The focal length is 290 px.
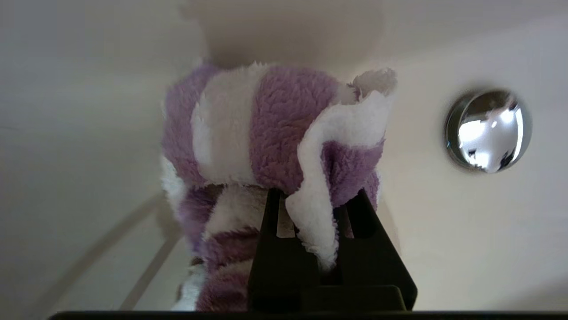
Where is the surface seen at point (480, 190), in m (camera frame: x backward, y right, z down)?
(-0.254, 0.174, 0.023)

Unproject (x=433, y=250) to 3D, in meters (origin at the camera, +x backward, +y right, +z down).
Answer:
(-0.249, 0.130, 0.075)

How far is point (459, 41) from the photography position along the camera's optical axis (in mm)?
230

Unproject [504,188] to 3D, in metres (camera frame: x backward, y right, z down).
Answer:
(-0.256, 0.197, 0.022)

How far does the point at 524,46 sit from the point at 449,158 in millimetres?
111

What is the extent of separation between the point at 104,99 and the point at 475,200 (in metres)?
0.29

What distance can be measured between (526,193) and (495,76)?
109 millimetres

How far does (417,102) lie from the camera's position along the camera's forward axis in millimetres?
239

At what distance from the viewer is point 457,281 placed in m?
0.25

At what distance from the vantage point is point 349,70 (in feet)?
0.74

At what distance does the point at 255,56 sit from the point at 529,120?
0.24m

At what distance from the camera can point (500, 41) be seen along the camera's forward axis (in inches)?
9.26

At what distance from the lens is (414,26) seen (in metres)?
0.22

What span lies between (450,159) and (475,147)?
2.1 cm

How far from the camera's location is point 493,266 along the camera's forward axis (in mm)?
258

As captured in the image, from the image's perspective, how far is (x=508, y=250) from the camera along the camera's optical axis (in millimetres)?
260

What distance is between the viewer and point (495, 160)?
24.4cm

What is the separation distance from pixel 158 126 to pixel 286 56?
0.314ft
